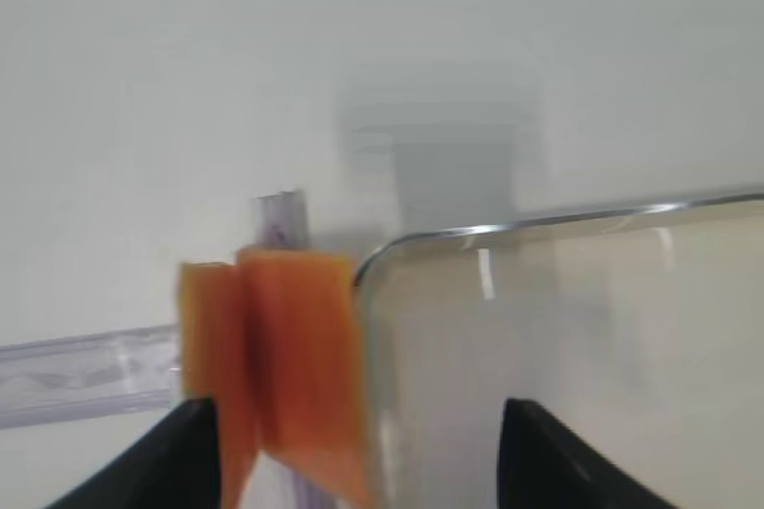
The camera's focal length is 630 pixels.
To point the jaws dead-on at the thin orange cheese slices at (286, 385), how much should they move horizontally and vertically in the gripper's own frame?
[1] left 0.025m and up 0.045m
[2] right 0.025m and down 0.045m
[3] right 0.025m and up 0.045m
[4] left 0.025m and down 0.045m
[4] left 0.025m and down 0.045m
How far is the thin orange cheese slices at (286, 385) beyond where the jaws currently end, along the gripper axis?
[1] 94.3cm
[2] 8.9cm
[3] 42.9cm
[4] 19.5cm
[2] 8.9cm
